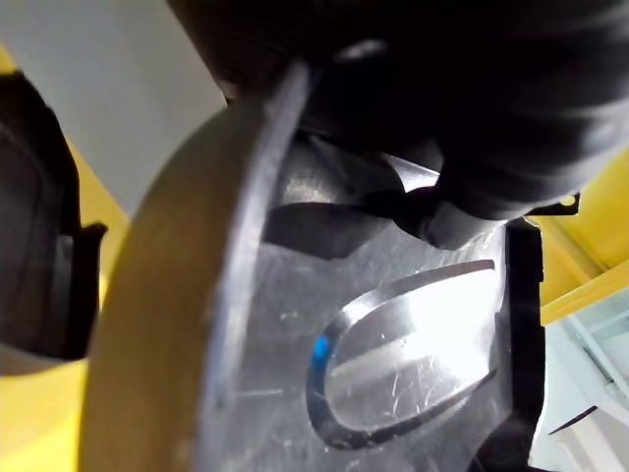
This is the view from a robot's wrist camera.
From the surface at (331, 439) to the surface at (486, 204) it is 8 cm.
From the surface at (35, 197) to the surface at (436, 193) it is 38 cm.
From the surface at (343, 261) to the surface at (201, 45) it is 6 cm.
